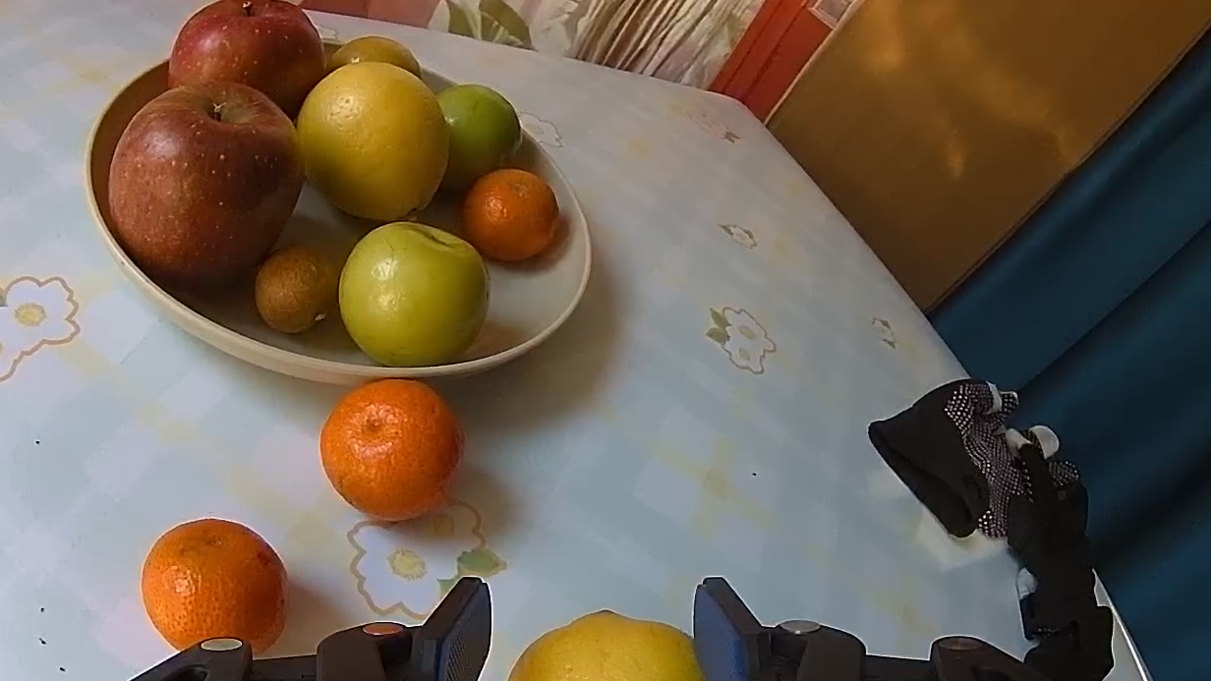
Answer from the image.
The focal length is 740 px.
The way the mandarin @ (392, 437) must go, vertically in the frame, to land at the beige bowl @ (534, 296) is up.
Distance to the camera of the mandarin, compared with the beige bowl @ (534, 296): closer.
